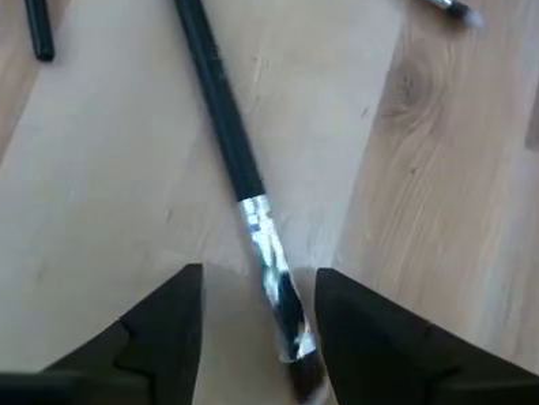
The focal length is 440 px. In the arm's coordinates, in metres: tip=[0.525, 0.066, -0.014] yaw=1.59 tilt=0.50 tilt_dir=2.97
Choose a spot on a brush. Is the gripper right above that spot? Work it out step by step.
Brush: at (245, 195)
Spot straight below the gripper: (258, 283)
Offset right in the image ≈ -0.004 m
Offset up in the image ≈ 0.022 m
Image right, in the arm's axes = (cos(yaw), sin(yaw)) = (cos(1.59), sin(1.59)) = (-0.019, 1.000)
Image up, in the arm's axes = (-sin(yaw), cos(yaw)) = (-1.000, -0.019)
Move = offset right × image right + offset up × image up = -0.004 × (-0.019, 1.000) + 0.022 × (-1.000, -0.019) = (-0.022, -0.004) m
New position = tip + move = (0.525, 0.066) + (-0.022, -0.004) = (0.503, 0.062) m
Length of the move = √((-0.022)² + (-0.004)²) = 0.022 m
Lined up (within 0.02 m)? 0.022 ≥ 0.02, so no
